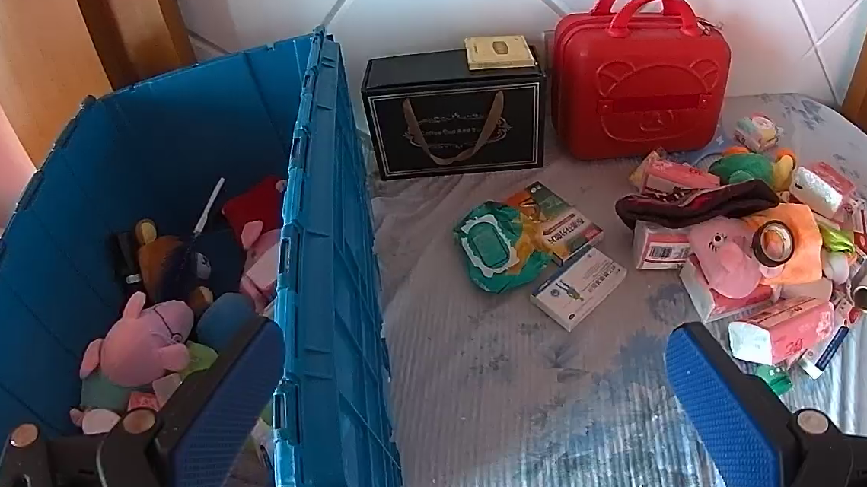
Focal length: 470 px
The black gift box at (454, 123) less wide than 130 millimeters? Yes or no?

no

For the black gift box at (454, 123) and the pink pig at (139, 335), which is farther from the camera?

black gift box

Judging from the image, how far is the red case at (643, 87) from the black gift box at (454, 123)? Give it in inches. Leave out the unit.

12.0

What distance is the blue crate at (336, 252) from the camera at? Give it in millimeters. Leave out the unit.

331

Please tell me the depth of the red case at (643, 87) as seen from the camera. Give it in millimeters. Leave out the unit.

691

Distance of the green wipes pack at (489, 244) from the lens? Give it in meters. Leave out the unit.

0.639

